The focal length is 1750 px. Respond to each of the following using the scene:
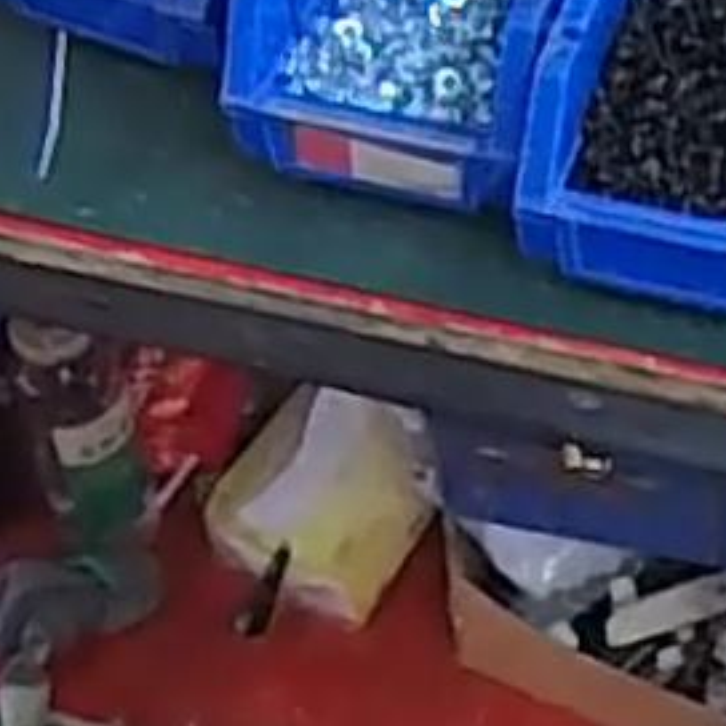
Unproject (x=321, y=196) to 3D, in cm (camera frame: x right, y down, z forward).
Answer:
(-1.3, -5.4, 56.9)

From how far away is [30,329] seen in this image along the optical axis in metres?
0.852

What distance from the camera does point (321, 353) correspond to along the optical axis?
583mm

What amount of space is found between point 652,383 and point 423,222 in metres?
0.090

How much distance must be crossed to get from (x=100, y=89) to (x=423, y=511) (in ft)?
1.247

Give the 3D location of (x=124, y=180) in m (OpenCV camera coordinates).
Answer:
(-0.081, -0.062, 0.600)

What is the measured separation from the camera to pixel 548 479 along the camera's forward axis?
808mm

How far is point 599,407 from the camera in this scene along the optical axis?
55.1 centimetres

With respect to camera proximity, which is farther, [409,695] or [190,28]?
[409,695]

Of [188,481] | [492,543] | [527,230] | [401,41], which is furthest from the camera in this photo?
[188,481]

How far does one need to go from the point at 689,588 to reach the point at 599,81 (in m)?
0.393

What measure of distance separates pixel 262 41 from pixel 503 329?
4.67 inches

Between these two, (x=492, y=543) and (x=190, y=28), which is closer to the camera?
(x=190, y=28)

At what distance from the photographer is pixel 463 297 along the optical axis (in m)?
0.552

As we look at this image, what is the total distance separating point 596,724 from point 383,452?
185mm

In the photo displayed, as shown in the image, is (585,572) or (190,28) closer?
(190,28)

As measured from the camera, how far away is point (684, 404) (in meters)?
0.533

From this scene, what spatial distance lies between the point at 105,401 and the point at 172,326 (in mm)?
306

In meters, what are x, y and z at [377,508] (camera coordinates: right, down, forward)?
(0.008, 0.078, 0.947)

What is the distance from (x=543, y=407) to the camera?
1.844ft

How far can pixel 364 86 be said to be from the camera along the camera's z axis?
574mm

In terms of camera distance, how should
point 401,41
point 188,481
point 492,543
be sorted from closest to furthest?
point 401,41
point 492,543
point 188,481

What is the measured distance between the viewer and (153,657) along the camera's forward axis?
0.945 meters
